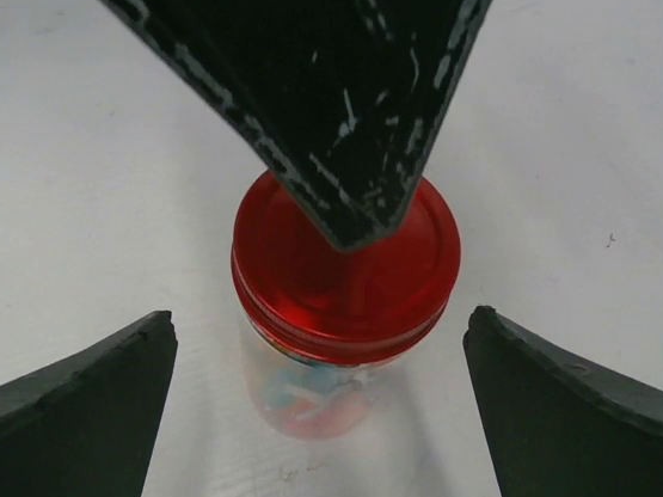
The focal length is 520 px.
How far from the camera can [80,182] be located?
28.6cm

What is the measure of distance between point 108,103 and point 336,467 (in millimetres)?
251

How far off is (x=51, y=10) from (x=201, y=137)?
0.16 metres

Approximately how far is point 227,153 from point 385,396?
6.56 inches

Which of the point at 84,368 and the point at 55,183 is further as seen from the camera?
the point at 55,183

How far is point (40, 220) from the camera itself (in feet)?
0.89

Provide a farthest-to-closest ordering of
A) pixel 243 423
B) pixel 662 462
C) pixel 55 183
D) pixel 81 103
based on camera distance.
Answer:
pixel 81 103
pixel 55 183
pixel 243 423
pixel 662 462

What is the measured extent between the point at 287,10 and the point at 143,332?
3.38 inches

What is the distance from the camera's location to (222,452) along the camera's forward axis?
0.22 meters

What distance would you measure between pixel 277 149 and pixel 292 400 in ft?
0.59

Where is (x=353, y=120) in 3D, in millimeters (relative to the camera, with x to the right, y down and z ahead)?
(3, -19, 75)

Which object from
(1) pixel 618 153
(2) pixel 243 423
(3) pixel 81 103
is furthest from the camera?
(1) pixel 618 153

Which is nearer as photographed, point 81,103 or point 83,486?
point 83,486

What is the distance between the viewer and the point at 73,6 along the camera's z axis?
36.0cm

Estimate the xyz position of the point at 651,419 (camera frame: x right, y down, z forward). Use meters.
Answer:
(0.046, 0.025, 0.073)

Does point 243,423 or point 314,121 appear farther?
point 243,423

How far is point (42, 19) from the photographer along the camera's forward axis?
350 mm

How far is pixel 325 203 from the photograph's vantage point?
8.5 centimetres

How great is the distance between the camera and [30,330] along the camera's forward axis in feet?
0.79

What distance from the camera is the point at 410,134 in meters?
0.08

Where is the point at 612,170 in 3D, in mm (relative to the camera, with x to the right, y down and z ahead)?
(184, -51, 339)

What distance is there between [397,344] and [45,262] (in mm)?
206

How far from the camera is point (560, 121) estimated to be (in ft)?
1.17
